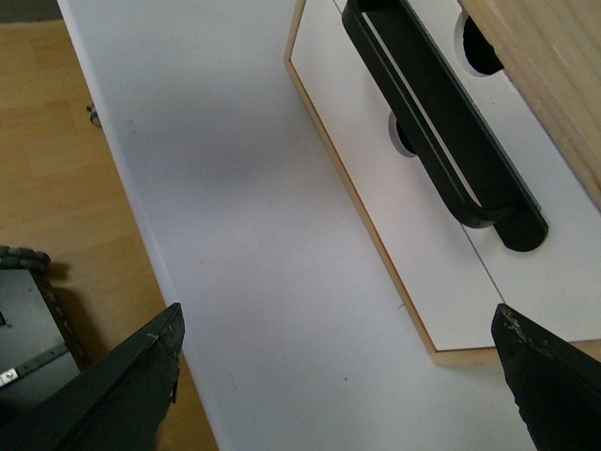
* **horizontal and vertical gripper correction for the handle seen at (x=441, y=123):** Right: 7.5 cm and up: 1.4 cm.
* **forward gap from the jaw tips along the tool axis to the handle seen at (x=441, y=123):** 14.6 cm.
